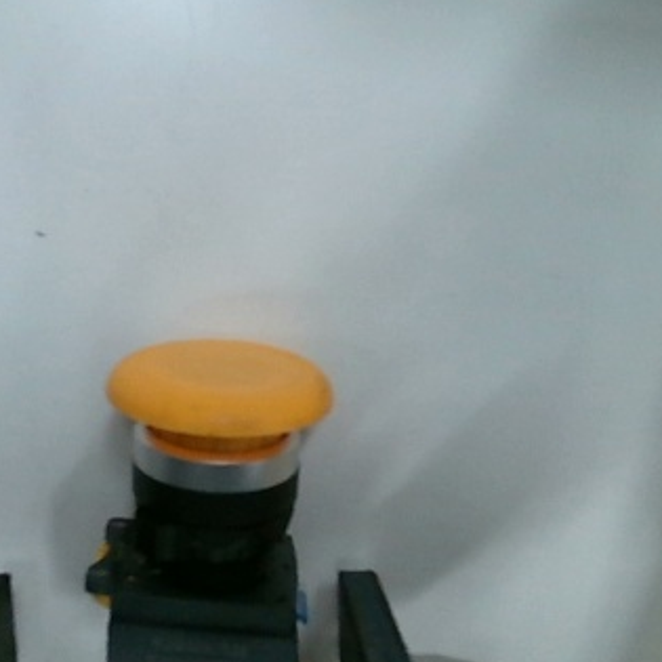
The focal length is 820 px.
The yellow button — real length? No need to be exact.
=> Estimated 4 cm.
